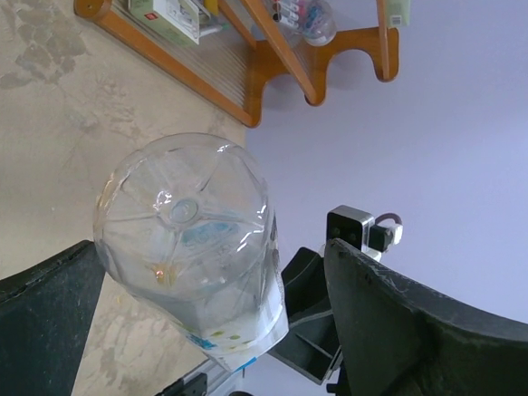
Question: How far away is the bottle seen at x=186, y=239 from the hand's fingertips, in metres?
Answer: 0.016 m

